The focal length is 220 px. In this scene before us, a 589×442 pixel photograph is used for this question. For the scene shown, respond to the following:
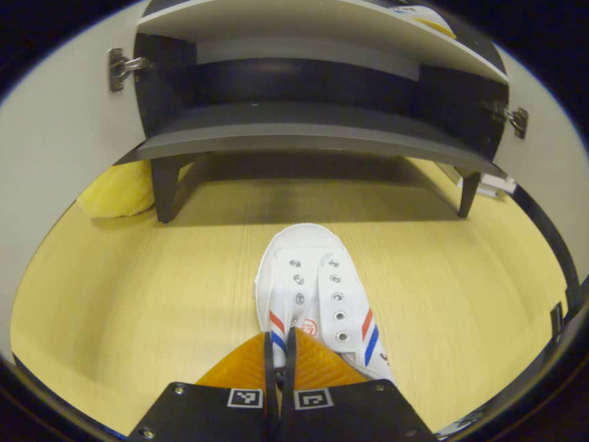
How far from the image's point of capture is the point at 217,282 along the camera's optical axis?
18.7cm

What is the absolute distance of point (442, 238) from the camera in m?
0.243

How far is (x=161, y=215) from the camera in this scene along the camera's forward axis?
0.771 ft

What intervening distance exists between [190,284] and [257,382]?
14.1 centimetres

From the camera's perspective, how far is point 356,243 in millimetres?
232

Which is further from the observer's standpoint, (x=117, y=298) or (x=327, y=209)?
(x=327, y=209)

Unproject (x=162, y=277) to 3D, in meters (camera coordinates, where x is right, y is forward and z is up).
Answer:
(-0.134, 0.184, -0.065)

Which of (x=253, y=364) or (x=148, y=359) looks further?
(x=148, y=359)

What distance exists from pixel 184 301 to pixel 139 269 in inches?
2.99

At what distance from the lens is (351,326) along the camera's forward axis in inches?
4.90

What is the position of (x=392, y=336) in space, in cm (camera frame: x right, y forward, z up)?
(8.9, 15.1, -11.3)

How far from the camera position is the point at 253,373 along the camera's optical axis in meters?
0.078

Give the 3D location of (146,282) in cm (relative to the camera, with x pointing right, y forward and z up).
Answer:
(-15.1, 17.6, -7.1)

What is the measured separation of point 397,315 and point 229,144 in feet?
0.758

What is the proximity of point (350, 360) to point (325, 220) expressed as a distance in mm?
181

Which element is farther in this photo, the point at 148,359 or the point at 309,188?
the point at 309,188

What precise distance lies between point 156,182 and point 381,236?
271 mm

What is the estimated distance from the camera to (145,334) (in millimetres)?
135

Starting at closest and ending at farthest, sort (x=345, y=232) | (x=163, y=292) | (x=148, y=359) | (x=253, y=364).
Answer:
(x=253, y=364)
(x=148, y=359)
(x=163, y=292)
(x=345, y=232)

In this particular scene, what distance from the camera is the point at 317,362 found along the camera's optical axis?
0.088 metres

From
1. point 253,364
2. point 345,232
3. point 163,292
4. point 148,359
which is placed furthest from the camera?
point 345,232

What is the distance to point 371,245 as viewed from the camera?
230 millimetres

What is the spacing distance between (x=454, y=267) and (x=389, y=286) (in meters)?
0.104
